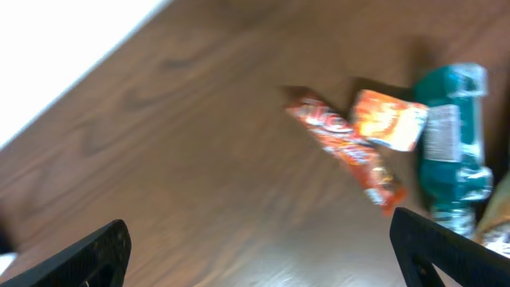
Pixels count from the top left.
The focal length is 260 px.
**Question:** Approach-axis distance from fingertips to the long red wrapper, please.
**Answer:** 20.4 cm

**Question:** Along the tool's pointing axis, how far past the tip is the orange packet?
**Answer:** 20.6 cm

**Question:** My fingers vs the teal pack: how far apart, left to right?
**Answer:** right 19.8 cm

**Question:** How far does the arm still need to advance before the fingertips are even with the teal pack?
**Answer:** 16.6 cm

